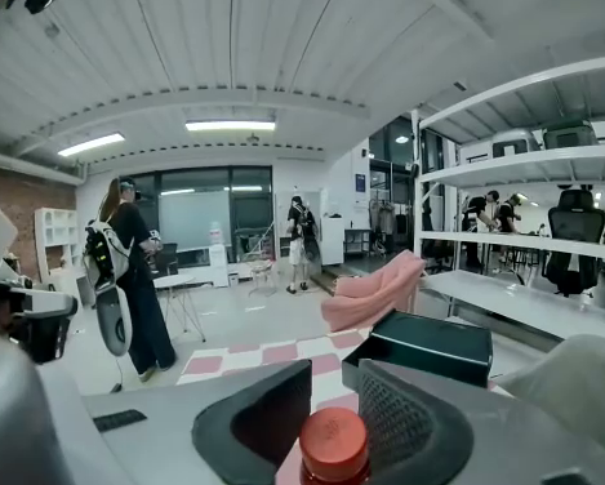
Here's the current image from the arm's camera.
### In this picture, how far from the camera is the box at column 425, row 347 in meters?
approx. 0.28 m

### Which is closest to the camera between the point at column 289, row 334 and the point at column 262, row 115?
the point at column 289, row 334

### When you look at this photo, can you tell me which of the two, the point at column 360, row 259 or the point at column 446, row 236, is positioned farther away from the camera that took it?
the point at column 360, row 259

### What's the distance between the point at column 289, row 334 and the box at column 425, row 347 in meters?
approx. 1.92 m

### Which one is farther, camera-wise: the point at column 190, row 182 or the point at column 363, row 226?
the point at column 363, row 226

